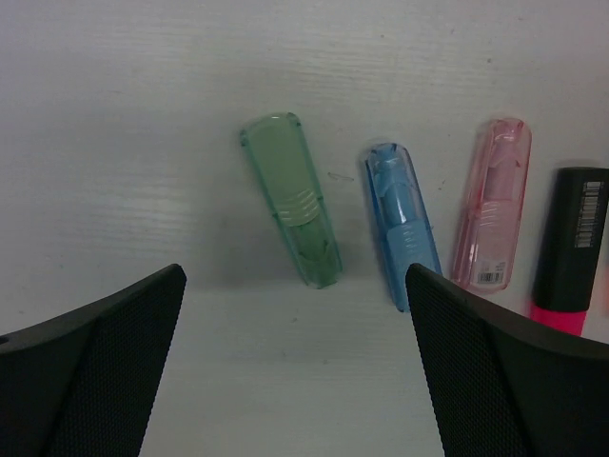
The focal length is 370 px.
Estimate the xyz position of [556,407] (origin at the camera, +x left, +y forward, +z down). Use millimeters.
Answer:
(-42, 62, 30)

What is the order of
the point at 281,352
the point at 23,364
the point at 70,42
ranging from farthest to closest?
1. the point at 281,352
2. the point at 70,42
3. the point at 23,364

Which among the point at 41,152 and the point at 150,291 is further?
the point at 41,152

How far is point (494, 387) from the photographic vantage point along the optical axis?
82 millimetres

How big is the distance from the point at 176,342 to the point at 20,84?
0.136 metres

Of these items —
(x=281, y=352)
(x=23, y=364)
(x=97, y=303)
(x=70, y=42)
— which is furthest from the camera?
(x=281, y=352)

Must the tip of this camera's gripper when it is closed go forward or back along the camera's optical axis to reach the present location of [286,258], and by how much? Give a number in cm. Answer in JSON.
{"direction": "forward", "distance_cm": 3.7}

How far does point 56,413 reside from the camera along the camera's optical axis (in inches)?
2.96

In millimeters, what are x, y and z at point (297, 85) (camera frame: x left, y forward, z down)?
(6, 162, -64)

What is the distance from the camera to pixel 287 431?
0.217 metres

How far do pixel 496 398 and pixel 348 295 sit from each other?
0.115 meters

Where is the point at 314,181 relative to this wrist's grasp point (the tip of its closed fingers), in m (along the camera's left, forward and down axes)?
(-0.010, 0.017, -0.047)

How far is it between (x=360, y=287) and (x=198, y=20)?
14.3cm

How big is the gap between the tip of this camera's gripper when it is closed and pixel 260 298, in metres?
0.047

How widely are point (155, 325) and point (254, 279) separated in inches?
2.66

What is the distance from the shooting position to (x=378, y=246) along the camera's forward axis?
0.187 meters

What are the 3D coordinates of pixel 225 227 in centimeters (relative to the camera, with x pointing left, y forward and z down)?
(4.1, 17.8, -0.2)

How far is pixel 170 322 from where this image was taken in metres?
0.138

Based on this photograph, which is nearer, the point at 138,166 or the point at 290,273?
the point at 138,166

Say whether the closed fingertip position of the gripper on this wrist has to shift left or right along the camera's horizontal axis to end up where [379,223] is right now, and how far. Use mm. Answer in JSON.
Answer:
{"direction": "right", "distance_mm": 40}

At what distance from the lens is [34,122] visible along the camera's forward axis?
158 mm

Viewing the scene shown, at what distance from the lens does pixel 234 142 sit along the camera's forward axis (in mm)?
167

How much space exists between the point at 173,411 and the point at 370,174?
169mm

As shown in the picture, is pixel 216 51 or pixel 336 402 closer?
pixel 216 51

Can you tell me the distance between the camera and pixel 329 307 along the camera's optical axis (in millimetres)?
195

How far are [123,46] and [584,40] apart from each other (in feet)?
0.664

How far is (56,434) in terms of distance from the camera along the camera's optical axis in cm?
7.6
